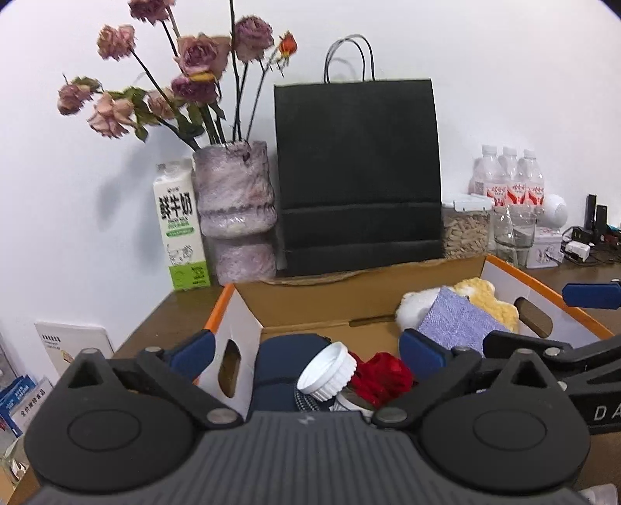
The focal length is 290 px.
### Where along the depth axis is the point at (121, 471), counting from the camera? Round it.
3 cm

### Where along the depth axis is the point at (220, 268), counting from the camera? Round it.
49 cm

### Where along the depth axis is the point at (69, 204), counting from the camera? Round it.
56 cm

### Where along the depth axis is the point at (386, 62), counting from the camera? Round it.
45 cm

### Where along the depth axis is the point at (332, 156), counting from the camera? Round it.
42 cm

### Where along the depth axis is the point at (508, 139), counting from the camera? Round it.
48 cm

